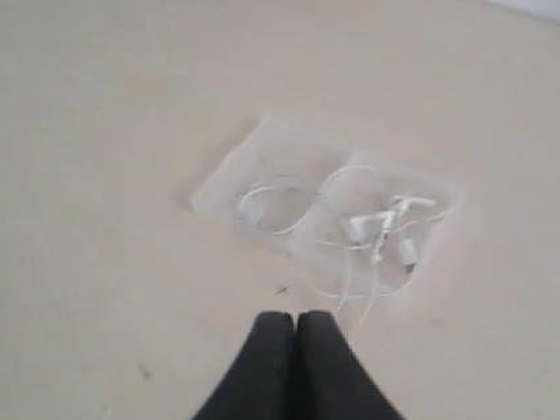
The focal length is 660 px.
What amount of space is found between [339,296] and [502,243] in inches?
4.94

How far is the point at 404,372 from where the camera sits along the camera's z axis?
16.72 inches

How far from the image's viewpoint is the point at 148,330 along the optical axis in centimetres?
46.5

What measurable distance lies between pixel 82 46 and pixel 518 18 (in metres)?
0.447

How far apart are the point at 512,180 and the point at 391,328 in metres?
0.164

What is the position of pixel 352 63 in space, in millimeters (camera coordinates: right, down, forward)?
(70, -141, 626)

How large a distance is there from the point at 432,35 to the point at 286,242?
0.925 ft

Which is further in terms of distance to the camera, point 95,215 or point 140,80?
point 140,80

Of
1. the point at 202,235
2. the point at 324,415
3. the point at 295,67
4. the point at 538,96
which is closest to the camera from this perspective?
the point at 324,415

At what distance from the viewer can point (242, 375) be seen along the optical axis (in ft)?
0.306

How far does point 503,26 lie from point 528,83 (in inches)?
3.40

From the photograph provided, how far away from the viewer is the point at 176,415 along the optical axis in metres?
0.424

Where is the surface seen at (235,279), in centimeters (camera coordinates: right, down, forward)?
(-3.3, 5.0, 48.4)

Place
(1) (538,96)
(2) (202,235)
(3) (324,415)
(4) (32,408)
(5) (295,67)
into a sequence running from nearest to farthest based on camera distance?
(3) (324,415)
(4) (32,408)
(2) (202,235)
(1) (538,96)
(5) (295,67)

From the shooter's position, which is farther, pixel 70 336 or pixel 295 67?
pixel 295 67

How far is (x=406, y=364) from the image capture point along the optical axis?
42.8cm

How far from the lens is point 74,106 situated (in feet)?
2.066

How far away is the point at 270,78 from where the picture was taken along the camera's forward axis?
626 mm

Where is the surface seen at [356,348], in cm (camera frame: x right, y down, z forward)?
(5.1, 9.1, 43.9)

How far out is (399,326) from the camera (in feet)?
1.463

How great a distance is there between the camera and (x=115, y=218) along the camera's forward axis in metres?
0.534

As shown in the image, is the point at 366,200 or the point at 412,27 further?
the point at 412,27

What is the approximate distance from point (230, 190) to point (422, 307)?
0.597ft
